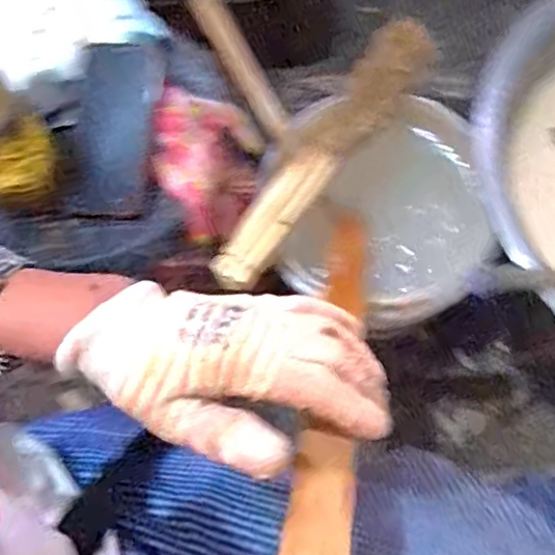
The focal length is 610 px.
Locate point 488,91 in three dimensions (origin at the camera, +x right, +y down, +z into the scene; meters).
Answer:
(0.238, -0.211, 0.664)

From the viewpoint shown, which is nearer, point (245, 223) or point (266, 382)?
point (266, 382)

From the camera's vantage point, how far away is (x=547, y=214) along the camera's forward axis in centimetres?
68.5

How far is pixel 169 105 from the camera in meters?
0.579

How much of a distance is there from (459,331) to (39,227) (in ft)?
1.750

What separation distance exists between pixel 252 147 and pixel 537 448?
65.0cm

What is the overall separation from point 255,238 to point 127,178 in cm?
13.1

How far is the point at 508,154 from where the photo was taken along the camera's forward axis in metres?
0.682

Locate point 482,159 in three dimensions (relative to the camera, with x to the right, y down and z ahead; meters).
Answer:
(0.226, -0.130, 0.648)

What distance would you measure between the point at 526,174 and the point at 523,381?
0.356 metres

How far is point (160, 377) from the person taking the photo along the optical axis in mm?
308

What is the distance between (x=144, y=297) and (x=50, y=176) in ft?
0.891

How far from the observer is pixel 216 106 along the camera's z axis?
1.885 ft

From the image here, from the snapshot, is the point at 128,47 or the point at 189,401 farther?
the point at 128,47

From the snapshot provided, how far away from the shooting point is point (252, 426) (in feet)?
0.965

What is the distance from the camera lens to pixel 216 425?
300mm

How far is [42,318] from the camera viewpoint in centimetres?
34.3

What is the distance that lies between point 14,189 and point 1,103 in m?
0.073

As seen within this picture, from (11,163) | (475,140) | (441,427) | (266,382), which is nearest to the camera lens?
(266,382)

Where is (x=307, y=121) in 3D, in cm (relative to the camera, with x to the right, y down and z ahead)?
(3.4, -17.1, 66.3)

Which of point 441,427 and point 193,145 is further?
point 441,427

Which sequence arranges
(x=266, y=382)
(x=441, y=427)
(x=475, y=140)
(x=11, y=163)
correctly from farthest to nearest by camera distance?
(x=441, y=427), (x=475, y=140), (x=11, y=163), (x=266, y=382)

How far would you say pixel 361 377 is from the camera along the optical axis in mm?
331
